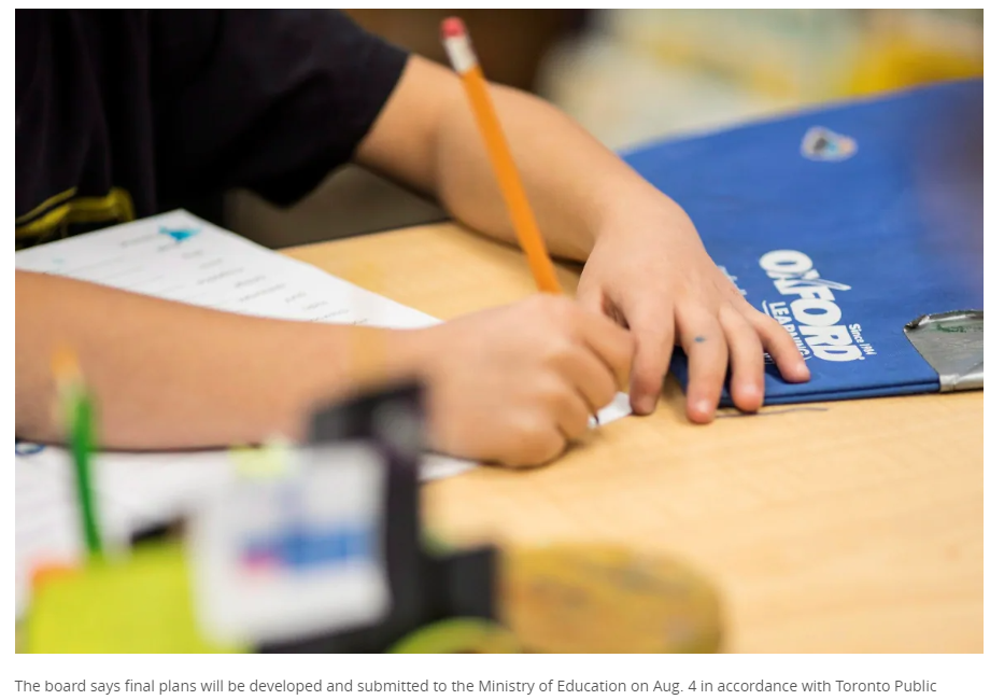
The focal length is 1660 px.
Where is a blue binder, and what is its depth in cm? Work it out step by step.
Position in the image: (845, 228)
Edges: (641, 148), (980, 293)
Size in the image = sqrt((980 - 641)^2 + (293 - 148)^2) = 369 px
Physical size ≈ 18.4 cm
Distance from the camera = focal length * physical size / size in the image = 1660 * 18.4 / 369 = 82.8 cm
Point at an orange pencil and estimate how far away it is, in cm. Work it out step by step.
Position in the image: (499, 153)
Edges: (450, 17), (553, 293)
Size in the image = sqrt((553 - 450)^2 + (293 - 17)^2) = 295 px
Physical size ≈ 11.7 cm
Distance from the camera = focal length * physical size / size in the image = 1660 * 11.7 / 295 = 65.8 cm
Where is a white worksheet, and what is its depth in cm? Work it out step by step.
Position in the image: (209, 284)
Edges: (19, 513), (303, 263)
Size in the image = sqrt((303 - 19)^2 + (513 - 263)^2) = 378 px
Physical size ≈ 17.1 cm
Distance from the camera = focal length * physical size / size in the image = 1660 * 17.1 / 378 = 75.1 cm
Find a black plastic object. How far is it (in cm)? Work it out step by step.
Position in the image: (402, 529)
Edges: (381, 391), (415, 628)
Size in the image = sqrt((415 - 381)^2 + (628 - 391)^2) = 239 px
Physical size ≈ 7.3 cm
Distance from the camera = focal length * physical size / size in the image = 1660 * 7.3 / 239 = 50.7 cm
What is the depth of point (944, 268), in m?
0.776
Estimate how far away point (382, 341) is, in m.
0.666
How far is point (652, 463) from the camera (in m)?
0.642
